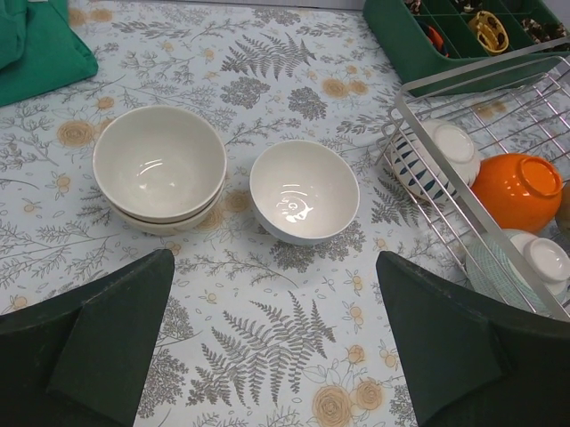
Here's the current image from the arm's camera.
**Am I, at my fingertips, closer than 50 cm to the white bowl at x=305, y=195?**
yes

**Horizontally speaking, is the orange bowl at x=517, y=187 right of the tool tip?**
yes

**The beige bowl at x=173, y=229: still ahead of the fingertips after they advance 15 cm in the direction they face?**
no

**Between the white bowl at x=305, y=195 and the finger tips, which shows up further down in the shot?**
the finger tips

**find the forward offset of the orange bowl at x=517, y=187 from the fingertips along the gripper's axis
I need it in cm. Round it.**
~21 cm

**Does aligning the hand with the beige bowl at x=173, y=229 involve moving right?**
no

